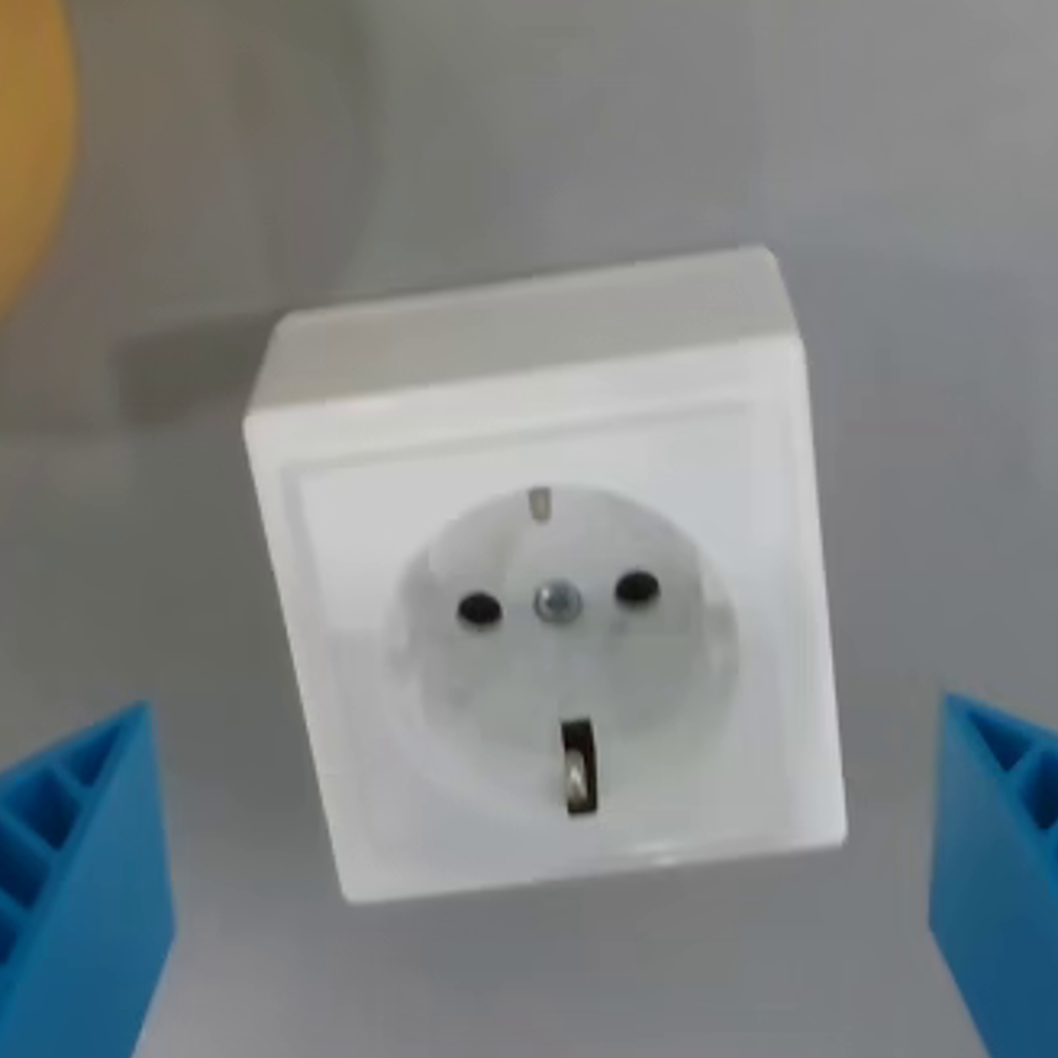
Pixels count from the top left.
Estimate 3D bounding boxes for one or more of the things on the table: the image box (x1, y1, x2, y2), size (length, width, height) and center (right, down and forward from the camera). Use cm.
1. white power socket: [245, 248, 845, 903]; [6.2, 6.1, 4.9]; [0.4, 0.4, 24.1] cm

